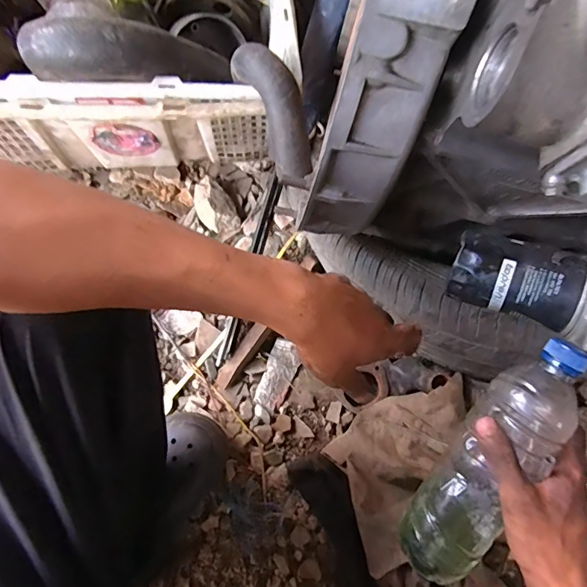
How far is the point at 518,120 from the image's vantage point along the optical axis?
271 millimetres

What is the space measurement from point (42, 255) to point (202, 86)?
1.197ft

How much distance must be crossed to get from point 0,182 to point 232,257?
121 mm

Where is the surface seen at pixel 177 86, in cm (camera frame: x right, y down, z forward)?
(-13.6, -24.3, 50.2)

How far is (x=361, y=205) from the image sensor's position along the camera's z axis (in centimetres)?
39.6

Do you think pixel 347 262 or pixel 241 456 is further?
pixel 241 456

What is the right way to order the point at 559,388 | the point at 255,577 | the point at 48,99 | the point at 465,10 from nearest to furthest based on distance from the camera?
the point at 465,10 → the point at 559,388 → the point at 48,99 → the point at 255,577

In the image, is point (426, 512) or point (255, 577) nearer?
point (426, 512)

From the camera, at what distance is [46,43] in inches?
17.74

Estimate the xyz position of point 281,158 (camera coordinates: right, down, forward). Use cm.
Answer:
(-1.4, -15.9, 50.5)

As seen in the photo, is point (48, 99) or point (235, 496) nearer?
point (48, 99)

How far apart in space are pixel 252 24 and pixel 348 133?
1.371ft

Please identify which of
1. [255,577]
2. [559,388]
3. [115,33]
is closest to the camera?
[559,388]

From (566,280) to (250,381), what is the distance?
1.423ft

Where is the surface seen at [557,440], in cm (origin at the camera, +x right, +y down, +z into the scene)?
(20.2, 11.2, 32.8)

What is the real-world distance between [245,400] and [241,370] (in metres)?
0.044

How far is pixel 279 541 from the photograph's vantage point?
0.593 m

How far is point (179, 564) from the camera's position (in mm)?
588

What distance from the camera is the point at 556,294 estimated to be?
0.371 m

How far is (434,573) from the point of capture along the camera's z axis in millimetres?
371

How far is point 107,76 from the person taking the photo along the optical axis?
19.00 inches

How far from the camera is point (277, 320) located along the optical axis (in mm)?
266

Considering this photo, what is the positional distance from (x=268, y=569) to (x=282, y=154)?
53.6 cm
